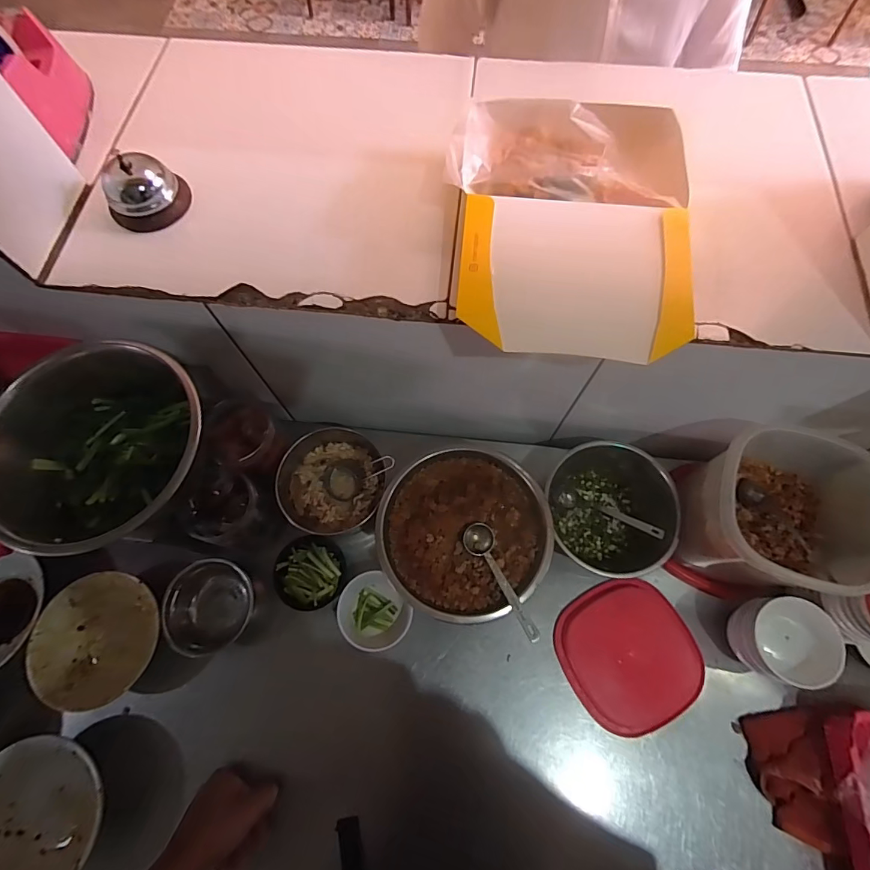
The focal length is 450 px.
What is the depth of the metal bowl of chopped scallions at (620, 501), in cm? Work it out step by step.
Opposite edges: (612, 441), (612, 578)
Actual size ≈ 18.4 cm
Apparent size = 578 − 441 = 137 px
Depth = focal length × actual size ÷ apparent size = 450 × 18.4 ÷ 137 = 60.4 cm
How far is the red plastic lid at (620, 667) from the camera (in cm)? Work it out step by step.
Opposite edges: (585, 591), (672, 721)
Actual size ≈ 20.2 cm
Apparent size = √((672 − 585)² + (721 − 591)²) = 156 px
Depth = focal length × actual size ÷ apparent size = 450 × 20.2 ÷ 156 = 58.3 cm
